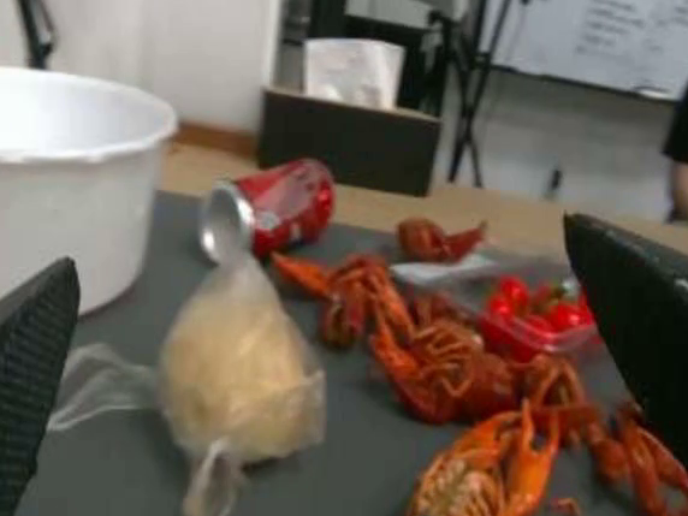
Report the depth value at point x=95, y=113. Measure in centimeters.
roughly 48.8 cm
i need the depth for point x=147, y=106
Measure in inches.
roughly 18.1 in
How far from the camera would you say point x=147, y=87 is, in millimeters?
roughly 784 mm
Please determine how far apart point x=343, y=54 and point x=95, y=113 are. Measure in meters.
roughly 0.372 m
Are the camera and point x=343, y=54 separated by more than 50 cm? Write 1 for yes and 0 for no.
1
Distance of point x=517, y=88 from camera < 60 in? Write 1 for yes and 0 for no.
0
